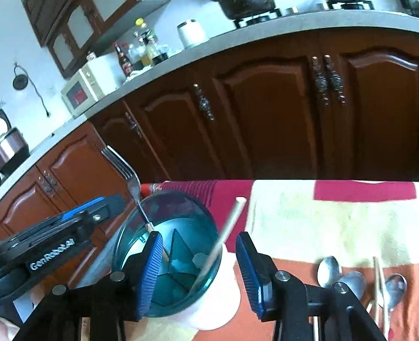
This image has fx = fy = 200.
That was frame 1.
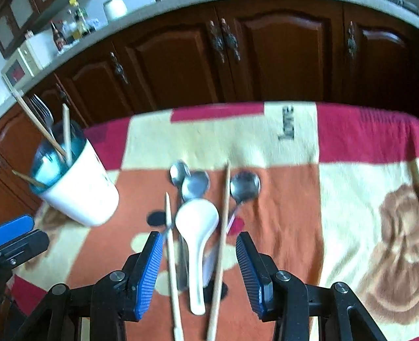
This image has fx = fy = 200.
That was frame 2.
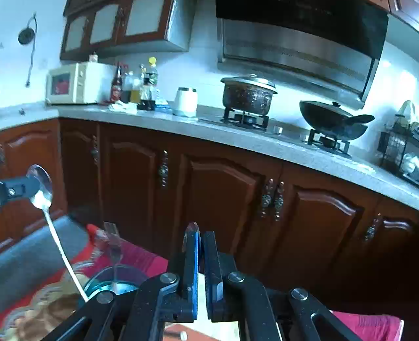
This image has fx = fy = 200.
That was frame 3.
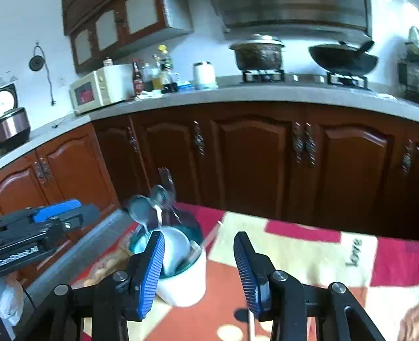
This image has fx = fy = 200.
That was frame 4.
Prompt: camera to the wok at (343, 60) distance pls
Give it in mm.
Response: From the lens, the wok at (343, 60) is about 569 millimeters away.

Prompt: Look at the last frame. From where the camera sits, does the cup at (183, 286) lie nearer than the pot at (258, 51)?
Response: yes

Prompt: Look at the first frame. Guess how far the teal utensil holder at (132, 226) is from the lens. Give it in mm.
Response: Along the camera's viewing axis, the teal utensil holder at (132, 226) is 208 millimeters out.

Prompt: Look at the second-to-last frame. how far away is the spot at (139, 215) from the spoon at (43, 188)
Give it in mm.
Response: The spoon at (43, 188) and the spot at (139, 215) sit about 797 millimeters from each other.

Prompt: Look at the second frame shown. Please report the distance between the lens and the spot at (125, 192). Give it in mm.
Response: The photo places the spot at (125, 192) at a depth of 323 millimeters.

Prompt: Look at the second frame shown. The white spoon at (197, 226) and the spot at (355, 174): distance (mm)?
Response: The distance of the white spoon at (197, 226) from the spot at (355, 174) is about 234 millimeters.

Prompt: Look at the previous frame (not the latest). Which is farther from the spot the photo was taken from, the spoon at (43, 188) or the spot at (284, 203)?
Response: Between the spoon at (43, 188) and the spot at (284, 203), the one lying at greater depth is the spot at (284, 203).

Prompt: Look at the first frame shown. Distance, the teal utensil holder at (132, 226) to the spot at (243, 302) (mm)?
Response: Measured point to point, the teal utensil holder at (132, 226) and the spot at (243, 302) are 167 millimeters apart.

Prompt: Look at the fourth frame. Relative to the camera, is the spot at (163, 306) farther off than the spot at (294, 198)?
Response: no

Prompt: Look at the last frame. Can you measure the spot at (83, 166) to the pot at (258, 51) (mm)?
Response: The pot at (258, 51) lies at a distance from the spot at (83, 166) of about 1167 millimeters.

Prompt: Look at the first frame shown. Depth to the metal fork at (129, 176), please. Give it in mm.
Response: The metal fork at (129, 176) is at a depth of 195 millimeters.

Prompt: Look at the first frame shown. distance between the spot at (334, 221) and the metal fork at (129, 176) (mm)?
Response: The segment joining the spot at (334, 221) and the metal fork at (129, 176) has a length of 252 millimeters.

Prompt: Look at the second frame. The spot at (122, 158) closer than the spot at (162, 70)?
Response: yes

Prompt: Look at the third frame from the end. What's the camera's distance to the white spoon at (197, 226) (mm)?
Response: The white spoon at (197, 226) has a depth from the camera of 247 millimeters.

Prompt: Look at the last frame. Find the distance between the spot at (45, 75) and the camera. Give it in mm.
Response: Relative to the camera, the spot at (45, 75) sits at a depth of 1109 millimeters.

